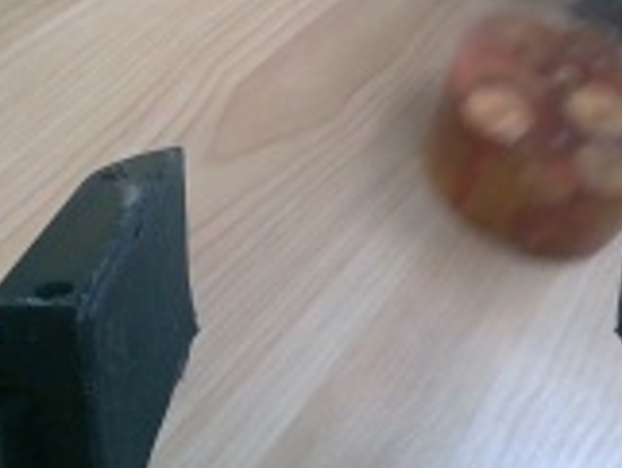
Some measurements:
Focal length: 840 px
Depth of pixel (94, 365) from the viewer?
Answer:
7.2 cm.
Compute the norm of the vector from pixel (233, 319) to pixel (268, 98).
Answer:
5.9 cm.
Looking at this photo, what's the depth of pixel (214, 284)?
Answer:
16.4 cm.
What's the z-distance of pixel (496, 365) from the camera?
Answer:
16.5 cm.
